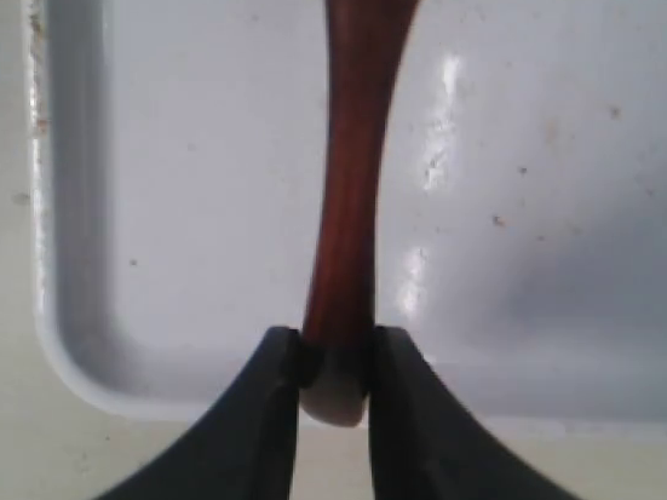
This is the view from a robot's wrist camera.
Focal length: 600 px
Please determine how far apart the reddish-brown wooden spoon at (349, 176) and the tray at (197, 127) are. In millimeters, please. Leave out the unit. 85
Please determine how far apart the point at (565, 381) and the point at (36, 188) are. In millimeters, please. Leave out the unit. 166
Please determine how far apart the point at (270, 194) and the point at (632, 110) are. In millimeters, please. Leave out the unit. 106
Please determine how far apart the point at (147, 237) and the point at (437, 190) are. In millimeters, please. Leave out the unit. 86
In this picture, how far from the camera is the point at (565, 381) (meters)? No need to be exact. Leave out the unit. 0.19
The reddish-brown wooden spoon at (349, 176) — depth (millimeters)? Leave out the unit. 98
